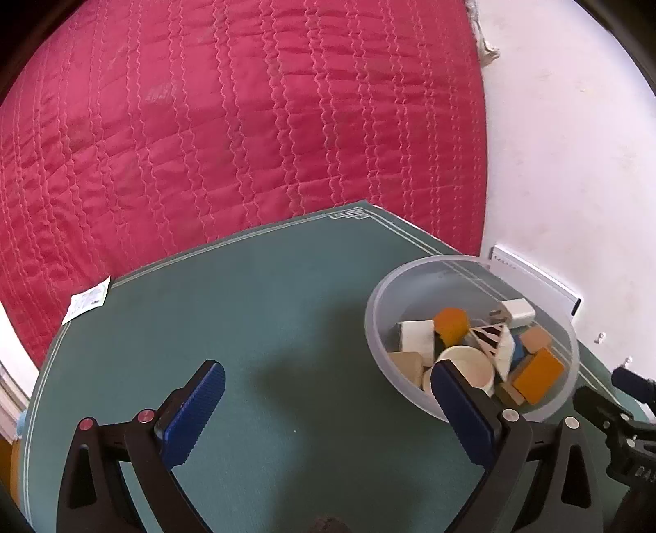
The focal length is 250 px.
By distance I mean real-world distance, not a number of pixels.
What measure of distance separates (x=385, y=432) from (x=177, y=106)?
60.0cm

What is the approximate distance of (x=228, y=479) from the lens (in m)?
0.139

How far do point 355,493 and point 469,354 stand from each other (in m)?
0.139

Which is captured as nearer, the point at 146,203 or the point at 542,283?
the point at 146,203

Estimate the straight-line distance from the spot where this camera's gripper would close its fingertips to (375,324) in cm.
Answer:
9.3

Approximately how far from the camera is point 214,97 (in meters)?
0.353

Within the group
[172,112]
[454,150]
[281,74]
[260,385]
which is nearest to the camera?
[260,385]

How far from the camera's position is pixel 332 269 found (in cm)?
35.9

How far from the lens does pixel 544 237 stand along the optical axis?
58.2 cm

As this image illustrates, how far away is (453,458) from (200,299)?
0.355 m

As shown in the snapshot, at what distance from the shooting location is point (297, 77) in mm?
388

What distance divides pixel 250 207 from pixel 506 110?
2.756ft

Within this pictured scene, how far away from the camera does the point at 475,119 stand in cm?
56.6

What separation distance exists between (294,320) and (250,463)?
0.534 feet

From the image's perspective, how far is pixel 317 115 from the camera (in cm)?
44.7

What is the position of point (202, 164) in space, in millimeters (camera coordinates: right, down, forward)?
(-258, -249, 419)

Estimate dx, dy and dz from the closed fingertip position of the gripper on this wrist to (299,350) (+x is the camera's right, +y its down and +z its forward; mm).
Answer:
(-30, 27, 113)

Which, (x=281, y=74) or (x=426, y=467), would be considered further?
(x=281, y=74)

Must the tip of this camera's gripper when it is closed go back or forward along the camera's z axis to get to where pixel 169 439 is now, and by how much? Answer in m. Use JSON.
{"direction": "back", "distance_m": 0.074}

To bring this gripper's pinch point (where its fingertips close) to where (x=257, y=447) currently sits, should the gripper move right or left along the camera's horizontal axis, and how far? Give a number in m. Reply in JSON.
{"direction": "left", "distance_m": 0.056}

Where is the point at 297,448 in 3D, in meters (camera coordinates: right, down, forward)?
(-0.024, 0.121, 0.162)

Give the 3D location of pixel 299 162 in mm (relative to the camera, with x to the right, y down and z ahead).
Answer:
(-65, -269, 492)

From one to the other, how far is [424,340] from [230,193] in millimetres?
462

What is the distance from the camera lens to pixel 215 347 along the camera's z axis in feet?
0.837

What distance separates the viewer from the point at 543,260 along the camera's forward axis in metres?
0.609

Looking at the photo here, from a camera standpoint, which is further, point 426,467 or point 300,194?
point 300,194

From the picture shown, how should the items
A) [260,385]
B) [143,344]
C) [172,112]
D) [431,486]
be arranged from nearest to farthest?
[431,486]
[260,385]
[143,344]
[172,112]
